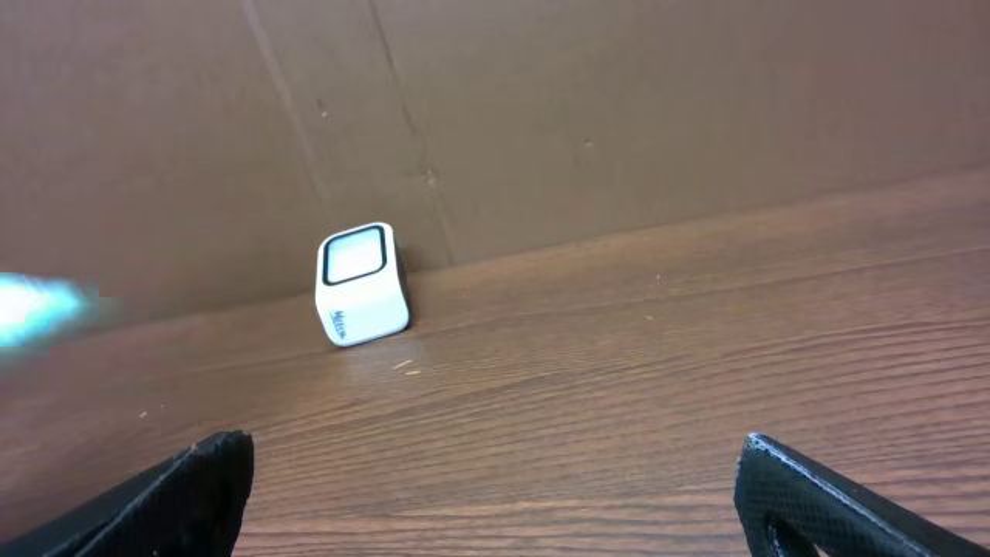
**Quick check: how far is the scanner near x=359, y=285 from the pack near x=33, y=307 in m? Round it.**
0.67 meters.

**Is the scanner near x=359, y=285 small enough across to fit a 0.05 meters opening?**
No.

**Which of the scanner near x=359, y=285 and the pack near x=33, y=307 is at the front, depth-wise?**
The scanner.

